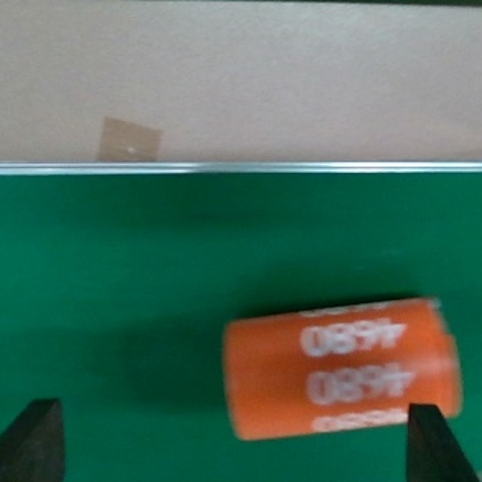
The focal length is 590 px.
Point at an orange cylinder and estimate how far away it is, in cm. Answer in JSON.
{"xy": [341, 369], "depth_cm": 20.8}
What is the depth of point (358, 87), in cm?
28.8
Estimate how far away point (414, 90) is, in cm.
28.8
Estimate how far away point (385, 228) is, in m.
0.23
